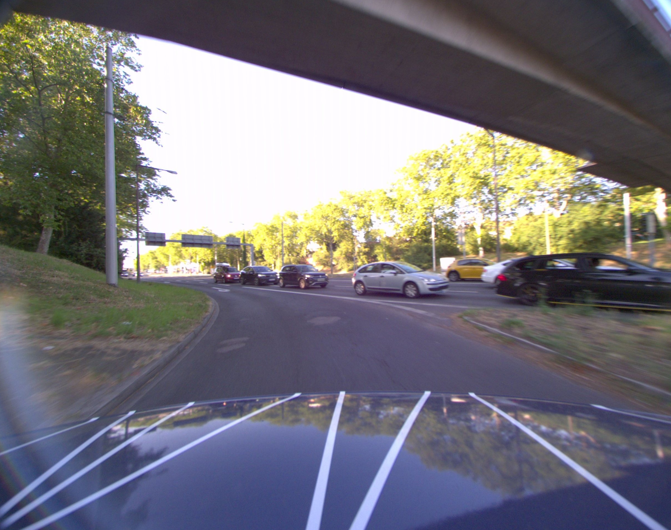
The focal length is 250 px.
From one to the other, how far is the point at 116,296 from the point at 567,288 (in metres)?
14.5

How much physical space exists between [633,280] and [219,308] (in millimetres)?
12205

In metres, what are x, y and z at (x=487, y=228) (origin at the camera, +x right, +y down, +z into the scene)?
(29.73, -7.22, 48.25)

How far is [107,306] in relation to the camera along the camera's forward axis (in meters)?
7.90

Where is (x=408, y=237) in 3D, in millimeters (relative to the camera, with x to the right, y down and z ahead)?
(16551, -6279, 56463)

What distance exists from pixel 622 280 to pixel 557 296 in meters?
1.21

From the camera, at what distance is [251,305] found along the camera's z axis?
10.7m

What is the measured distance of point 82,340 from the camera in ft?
14.8

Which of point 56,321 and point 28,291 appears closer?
point 56,321

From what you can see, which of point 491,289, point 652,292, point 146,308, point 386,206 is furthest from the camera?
point 386,206

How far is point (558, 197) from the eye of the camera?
34.7 meters

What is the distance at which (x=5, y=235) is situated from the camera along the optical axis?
1736cm

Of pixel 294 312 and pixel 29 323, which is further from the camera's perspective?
pixel 294 312

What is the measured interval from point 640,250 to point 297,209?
7031 centimetres

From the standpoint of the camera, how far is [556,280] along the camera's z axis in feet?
20.4

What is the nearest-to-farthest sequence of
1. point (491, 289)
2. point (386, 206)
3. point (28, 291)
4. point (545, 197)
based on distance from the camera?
point (28, 291)
point (491, 289)
point (545, 197)
point (386, 206)

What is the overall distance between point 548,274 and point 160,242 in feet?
146

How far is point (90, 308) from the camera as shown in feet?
23.9

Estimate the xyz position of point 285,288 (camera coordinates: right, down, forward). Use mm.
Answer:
(-3378, 1616, 17461)

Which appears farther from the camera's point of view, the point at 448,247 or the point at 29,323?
the point at 448,247

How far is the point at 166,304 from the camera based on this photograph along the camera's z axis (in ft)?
31.0

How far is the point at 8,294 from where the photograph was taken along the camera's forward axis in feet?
20.8

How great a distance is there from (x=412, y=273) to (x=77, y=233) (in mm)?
25472
